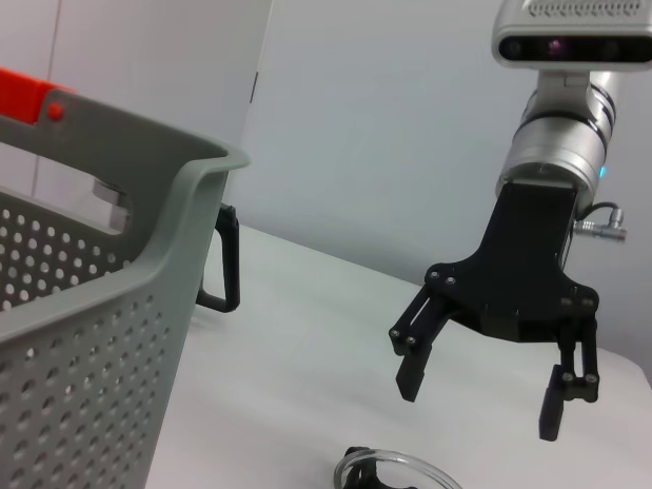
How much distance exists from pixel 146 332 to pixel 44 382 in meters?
0.058

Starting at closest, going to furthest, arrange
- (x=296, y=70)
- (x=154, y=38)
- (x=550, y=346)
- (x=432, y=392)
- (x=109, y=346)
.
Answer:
(x=109, y=346) → (x=432, y=392) → (x=154, y=38) → (x=550, y=346) → (x=296, y=70)

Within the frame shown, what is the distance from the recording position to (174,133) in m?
0.312

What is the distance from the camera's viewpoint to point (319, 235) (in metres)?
0.927

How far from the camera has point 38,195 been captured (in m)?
0.554

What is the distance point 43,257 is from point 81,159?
60mm

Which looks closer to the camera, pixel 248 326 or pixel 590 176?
pixel 590 176

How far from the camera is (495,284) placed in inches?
14.59

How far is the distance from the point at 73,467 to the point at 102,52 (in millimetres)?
447

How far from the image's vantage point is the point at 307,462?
41.3 cm

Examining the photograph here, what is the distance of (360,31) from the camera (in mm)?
855

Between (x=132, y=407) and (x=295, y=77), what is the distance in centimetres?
69.6

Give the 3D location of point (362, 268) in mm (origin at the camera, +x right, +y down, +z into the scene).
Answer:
(50, 32, 874)

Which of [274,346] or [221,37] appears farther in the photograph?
[221,37]

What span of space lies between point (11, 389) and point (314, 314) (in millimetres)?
492

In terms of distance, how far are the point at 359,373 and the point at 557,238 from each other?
240 millimetres

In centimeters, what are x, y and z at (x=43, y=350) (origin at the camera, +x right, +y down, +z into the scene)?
(-8.2, 3.1, 18.6)

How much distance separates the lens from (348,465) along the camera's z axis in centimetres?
35.7

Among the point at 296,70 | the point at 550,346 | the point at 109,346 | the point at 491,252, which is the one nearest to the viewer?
the point at 109,346

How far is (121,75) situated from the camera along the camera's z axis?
61.5 centimetres

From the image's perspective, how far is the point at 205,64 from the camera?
0.755m

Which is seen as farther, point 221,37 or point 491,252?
point 221,37

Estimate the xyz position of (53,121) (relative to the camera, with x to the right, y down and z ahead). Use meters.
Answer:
(-0.142, -0.064, 0.336)
